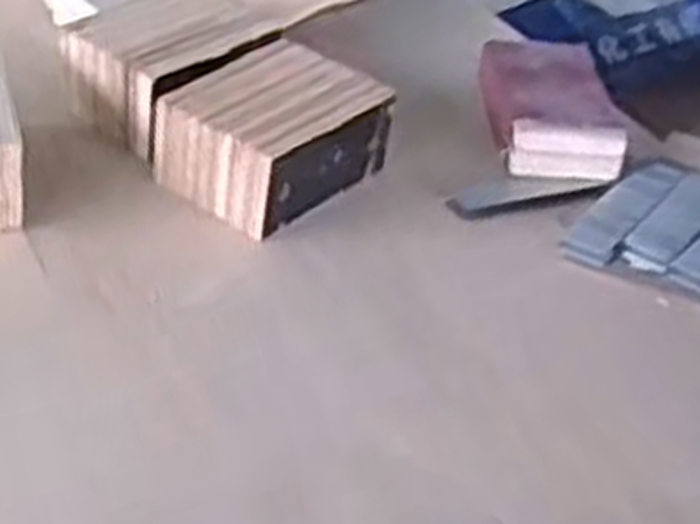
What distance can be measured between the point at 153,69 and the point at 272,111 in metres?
0.085

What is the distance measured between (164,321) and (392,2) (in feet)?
1.458

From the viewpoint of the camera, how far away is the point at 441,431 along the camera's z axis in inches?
28.01

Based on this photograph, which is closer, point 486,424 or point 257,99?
point 486,424

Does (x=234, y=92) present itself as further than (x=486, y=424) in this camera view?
Yes

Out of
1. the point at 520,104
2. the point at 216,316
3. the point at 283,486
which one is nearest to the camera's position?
the point at 283,486

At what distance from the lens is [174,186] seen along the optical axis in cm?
86.5

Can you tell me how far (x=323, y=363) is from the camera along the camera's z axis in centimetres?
73.9

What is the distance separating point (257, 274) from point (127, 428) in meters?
0.143

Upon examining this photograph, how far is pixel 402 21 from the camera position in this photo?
1.083 m

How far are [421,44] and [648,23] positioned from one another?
0.604 m

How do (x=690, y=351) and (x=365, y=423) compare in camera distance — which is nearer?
(x=365, y=423)

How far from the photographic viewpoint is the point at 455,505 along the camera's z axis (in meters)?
0.673

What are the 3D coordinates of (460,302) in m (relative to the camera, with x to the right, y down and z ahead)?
(0.062, 0.023, 0.796)

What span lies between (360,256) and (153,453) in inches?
7.69

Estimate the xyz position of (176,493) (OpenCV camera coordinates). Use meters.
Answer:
(-0.082, 0.110, 0.661)

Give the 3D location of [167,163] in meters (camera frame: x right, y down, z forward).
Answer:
(-0.112, -0.061, 0.860)

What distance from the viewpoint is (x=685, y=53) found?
1572 millimetres

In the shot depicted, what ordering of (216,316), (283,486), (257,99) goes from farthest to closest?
1. (257,99)
2. (216,316)
3. (283,486)

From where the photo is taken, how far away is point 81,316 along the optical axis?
76.0 centimetres

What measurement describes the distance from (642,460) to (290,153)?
0.263 m

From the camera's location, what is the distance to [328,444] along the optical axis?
27.40 inches

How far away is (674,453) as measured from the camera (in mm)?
731
